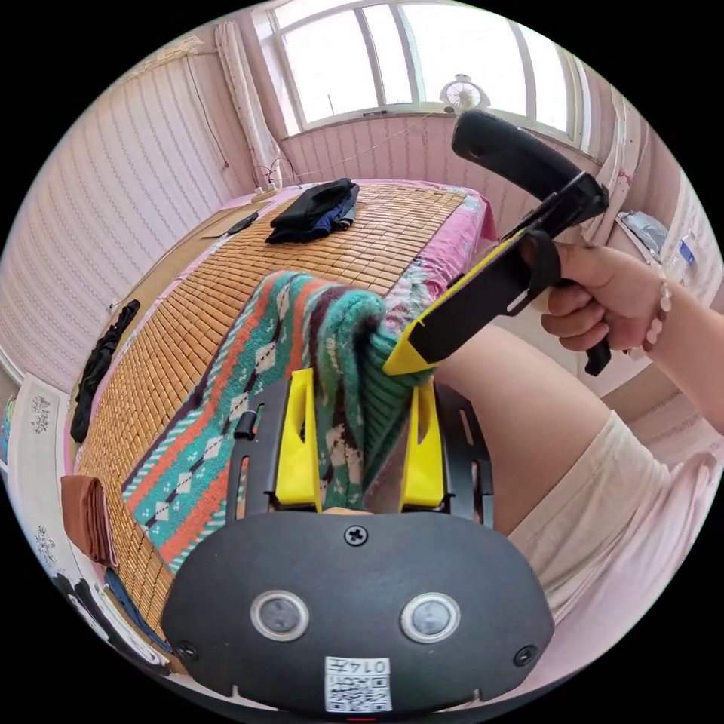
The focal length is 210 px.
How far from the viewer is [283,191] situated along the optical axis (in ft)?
3.70

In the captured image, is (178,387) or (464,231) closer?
(178,387)

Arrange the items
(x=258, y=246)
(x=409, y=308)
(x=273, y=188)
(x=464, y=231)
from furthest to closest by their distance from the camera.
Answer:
(x=273, y=188) → (x=258, y=246) → (x=464, y=231) → (x=409, y=308)

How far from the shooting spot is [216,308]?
0.55m

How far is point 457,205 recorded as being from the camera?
0.64 m

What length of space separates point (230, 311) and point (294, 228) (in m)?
0.37

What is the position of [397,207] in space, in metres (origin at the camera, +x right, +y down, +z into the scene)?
(0.129, -0.621, 0.672)

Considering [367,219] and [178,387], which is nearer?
[178,387]

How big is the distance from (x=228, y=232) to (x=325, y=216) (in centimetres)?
71.5

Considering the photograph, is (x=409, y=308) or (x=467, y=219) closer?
(x=409, y=308)

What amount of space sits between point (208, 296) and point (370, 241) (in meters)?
0.57

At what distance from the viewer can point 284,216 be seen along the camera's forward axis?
24.28 inches

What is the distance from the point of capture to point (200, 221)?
1.38 meters

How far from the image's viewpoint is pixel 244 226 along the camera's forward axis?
34.18 inches

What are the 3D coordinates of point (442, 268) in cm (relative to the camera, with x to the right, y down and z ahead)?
(19.4, -25.0, 47.2)

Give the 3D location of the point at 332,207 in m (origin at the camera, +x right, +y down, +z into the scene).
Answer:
(-0.113, -0.571, 0.618)

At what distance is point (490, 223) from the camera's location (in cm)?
80.6

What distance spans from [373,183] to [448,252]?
80.2 centimetres

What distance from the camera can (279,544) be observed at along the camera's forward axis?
41mm

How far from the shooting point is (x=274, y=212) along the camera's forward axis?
2.934ft

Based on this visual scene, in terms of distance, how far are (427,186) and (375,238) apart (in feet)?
2.01

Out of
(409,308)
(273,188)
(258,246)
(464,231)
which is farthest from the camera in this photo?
(273,188)

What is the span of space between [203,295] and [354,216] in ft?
1.99
